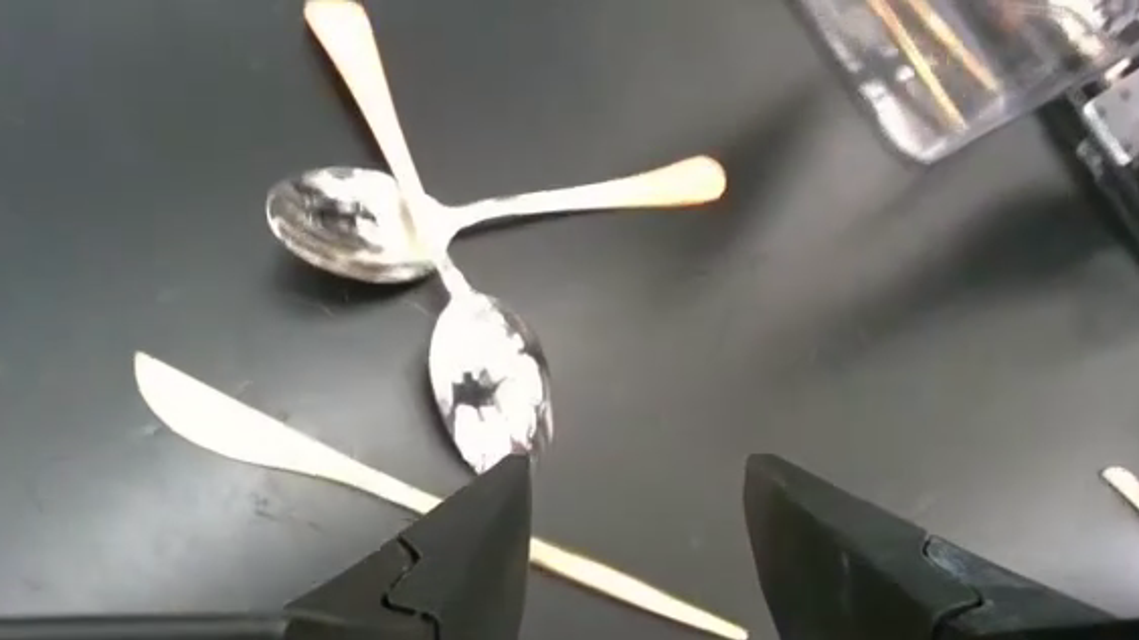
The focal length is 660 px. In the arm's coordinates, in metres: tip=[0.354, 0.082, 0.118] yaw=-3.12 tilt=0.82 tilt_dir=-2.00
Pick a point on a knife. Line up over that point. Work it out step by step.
Knife: at (274, 450)
Spot straight below the gripper: (453, 553)
Error right in the picture ≈ -0.058 m
Error up in the picture ≈ 0.027 m
Picture right, in the arm's axes = (cos(yaw), sin(yaw)) = (cos(-3.12), sin(-3.12)) = (-1.000, -0.022)
Picture up, in the arm's axes = (-sin(yaw), cos(yaw)) = (0.022, -1.000)
Move = error right × picture right + error up × picture up = -0.058 × (-1.000, -0.022) + 0.027 × (0.022, -1.000) = (0.059, -0.026) m
Target = tip + move = (0.354, 0.082) + (0.059, -0.026) = (0.413, 0.056) m
Length of the move = √(0.059² + (-0.026)²) = 0.064 m
Lined up before the move (within 0.02 m)? 0.064 ≥ 0.02, so no
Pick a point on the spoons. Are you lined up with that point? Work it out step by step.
Spoons: at (361, 227)
Spot straight below the gripper: (453, 553)
Error right in the picture ≈ -0.044 m
Error up in the picture ≈ 0.096 m
Picture right, in the arm's axes = (cos(yaw), sin(yaw)) = (cos(-3.12), sin(-3.12)) = (-1.000, -0.022)
Picture up, in the arm's axes = (-sin(yaw), cos(yaw)) = (0.022, -1.000)
Move = error right × picture right + error up × picture up = -0.044 × (-1.000, -0.022) + 0.096 × (0.022, -1.000) = (0.046, -0.095) m
Target = tip + move = (0.354, 0.082) + (0.046, -0.095) = (0.400, -0.013) m
Length of the move = √(0.046² + (-0.095)²) = 0.106 m
Lined up (within 0.02 m)? 0.106 ≥ 0.02, so no
